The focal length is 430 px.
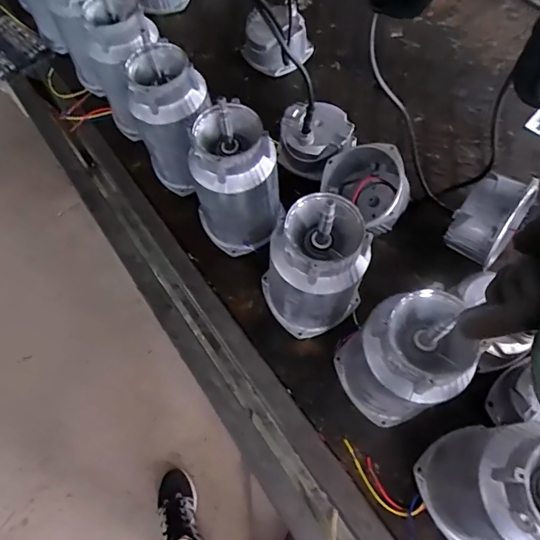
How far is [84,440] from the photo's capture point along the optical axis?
1371 millimetres

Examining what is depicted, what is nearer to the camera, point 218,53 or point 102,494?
point 218,53

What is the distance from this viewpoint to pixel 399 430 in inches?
23.16

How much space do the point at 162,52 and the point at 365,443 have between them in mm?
615

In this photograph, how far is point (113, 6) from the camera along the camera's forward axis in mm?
671

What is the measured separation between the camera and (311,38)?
92.6 centimetres

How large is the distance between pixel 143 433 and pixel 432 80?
4.217ft

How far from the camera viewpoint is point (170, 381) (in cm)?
146.0

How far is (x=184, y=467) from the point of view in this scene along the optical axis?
1.305m

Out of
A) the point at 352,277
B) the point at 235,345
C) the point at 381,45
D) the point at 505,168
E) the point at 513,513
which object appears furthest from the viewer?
the point at 381,45

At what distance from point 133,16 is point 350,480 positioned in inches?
29.81

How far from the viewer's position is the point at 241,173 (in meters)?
0.554

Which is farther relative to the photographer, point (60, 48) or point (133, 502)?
point (133, 502)

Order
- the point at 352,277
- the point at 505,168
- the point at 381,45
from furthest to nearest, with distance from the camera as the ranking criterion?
the point at 381,45 → the point at 505,168 → the point at 352,277

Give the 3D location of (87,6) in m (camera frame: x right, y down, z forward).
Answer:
(-0.289, -0.416, 0.675)

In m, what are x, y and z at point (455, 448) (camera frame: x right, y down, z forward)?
(0.221, 0.212, 0.507)

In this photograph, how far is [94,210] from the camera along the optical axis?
2.434 feet

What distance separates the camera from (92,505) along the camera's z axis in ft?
4.345

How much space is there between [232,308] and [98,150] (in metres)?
0.461

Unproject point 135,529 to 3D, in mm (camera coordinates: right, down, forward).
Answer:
(-408, 784, 1291)

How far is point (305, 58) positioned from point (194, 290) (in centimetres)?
55.3

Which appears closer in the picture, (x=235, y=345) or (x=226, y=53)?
(x=235, y=345)

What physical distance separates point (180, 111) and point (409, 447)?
578 millimetres
